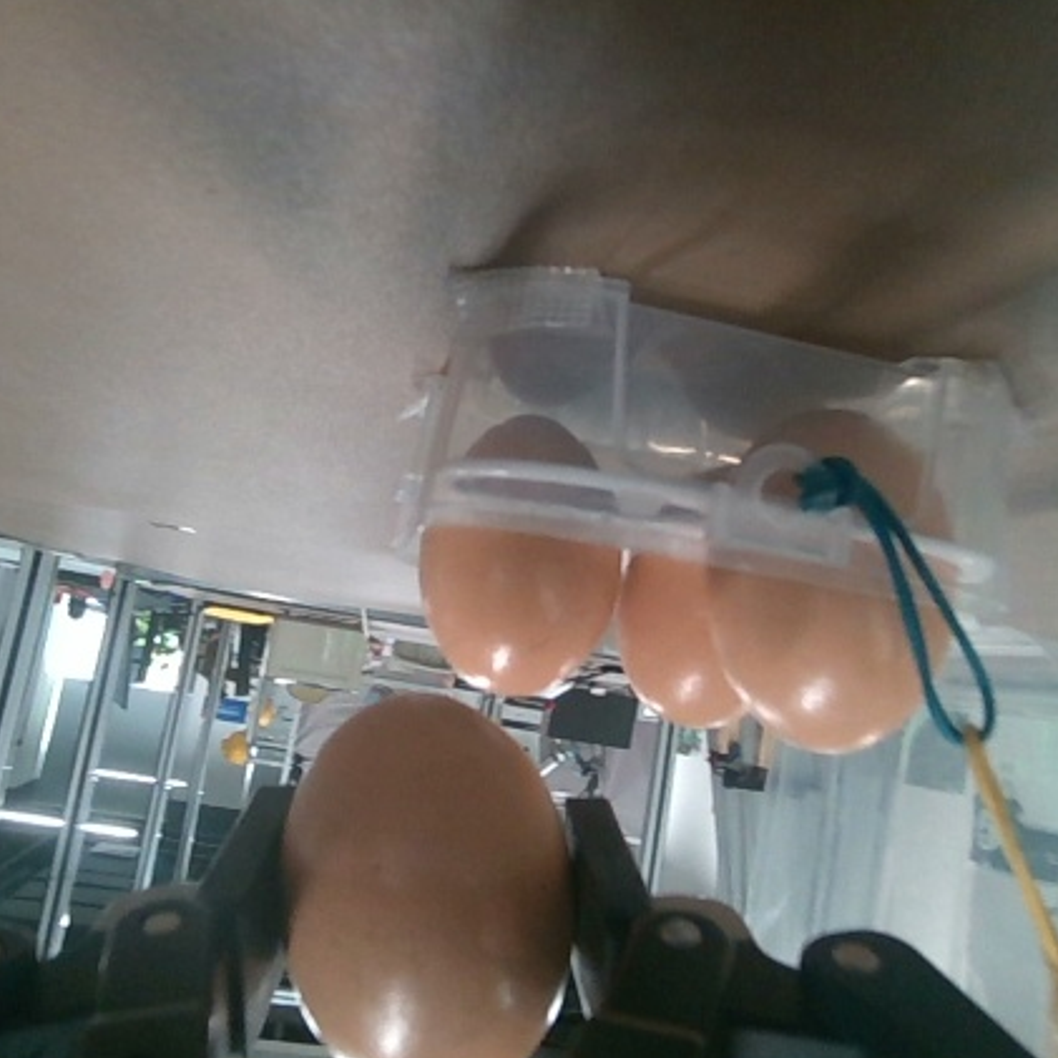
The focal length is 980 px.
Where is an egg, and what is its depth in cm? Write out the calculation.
Pixel: (428, 938)
Edges: (292, 898), (565, 887)
Apparent size = sqrt((565 - 292)**2 + (898 - 887)**2) = 273 px
Physical size ~ 3.8 cm
Depth = focal length * physical size / apparent size = 980 * 3.8 / 273 = 13.6 cm
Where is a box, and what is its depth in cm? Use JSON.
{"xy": [541, 312], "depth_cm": 14.6}
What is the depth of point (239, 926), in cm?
12.3
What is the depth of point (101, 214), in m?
0.151
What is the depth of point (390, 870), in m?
0.128
